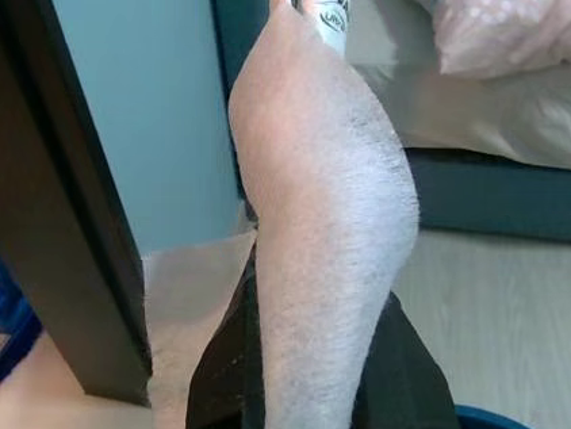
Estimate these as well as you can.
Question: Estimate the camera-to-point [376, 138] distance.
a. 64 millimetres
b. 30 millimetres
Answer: a

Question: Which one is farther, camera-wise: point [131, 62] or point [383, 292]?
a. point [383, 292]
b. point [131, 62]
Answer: b

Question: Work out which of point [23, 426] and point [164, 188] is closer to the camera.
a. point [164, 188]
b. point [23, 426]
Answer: a

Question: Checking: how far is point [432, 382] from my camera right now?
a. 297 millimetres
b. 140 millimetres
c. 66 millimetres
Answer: c

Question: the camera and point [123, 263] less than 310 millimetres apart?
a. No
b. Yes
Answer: a

